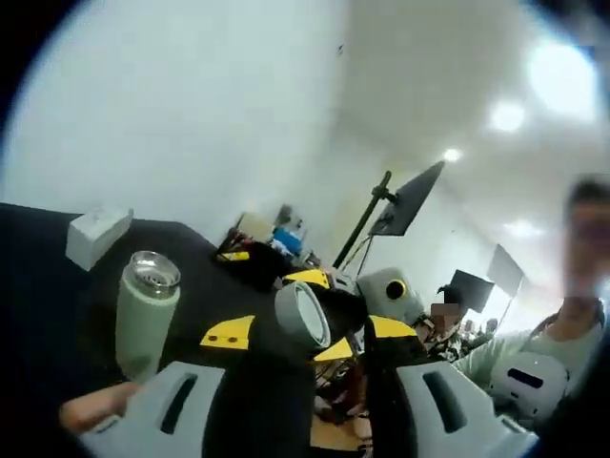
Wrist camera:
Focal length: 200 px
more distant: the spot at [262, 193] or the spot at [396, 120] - the spot at [396, 120]
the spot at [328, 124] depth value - 2.02 m
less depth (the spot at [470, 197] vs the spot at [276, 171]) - the spot at [276, 171]
